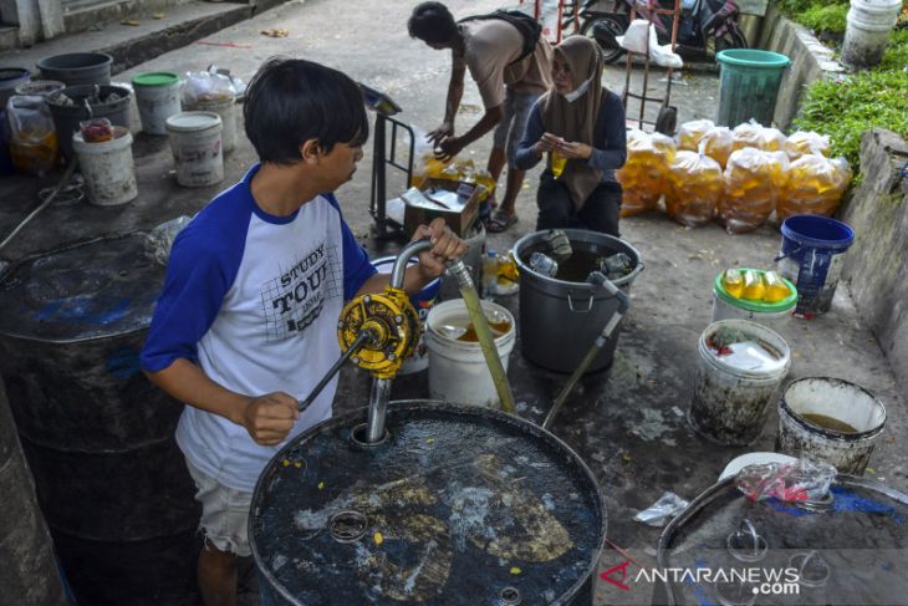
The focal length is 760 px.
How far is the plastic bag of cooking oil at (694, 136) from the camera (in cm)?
631.6
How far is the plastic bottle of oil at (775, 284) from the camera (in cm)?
404.3
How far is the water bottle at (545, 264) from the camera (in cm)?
406.6
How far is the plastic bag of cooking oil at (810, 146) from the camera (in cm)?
595.7
